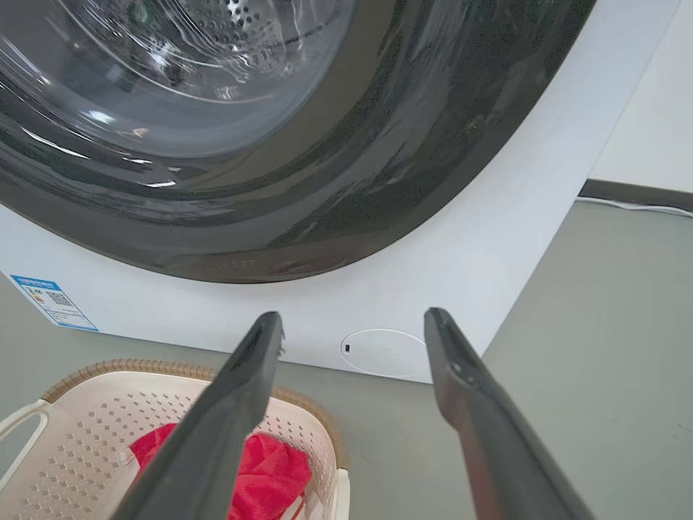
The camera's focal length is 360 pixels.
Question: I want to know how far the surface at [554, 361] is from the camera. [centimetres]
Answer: 53.9 cm

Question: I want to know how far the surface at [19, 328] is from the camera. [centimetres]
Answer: 54.6 cm

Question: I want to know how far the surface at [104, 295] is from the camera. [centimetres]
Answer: 42.1 cm

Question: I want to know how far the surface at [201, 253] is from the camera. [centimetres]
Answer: 28.6 cm

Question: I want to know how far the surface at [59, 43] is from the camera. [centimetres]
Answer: 24.2 cm

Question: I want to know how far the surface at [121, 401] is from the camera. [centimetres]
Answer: 36.7 cm

